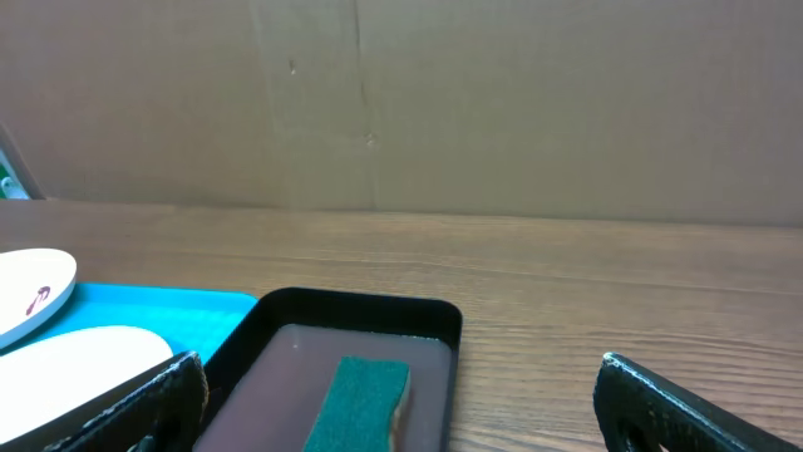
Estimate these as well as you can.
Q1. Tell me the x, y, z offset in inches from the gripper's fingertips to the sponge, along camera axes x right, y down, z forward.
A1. (-1.0, 3.7, 6.4)

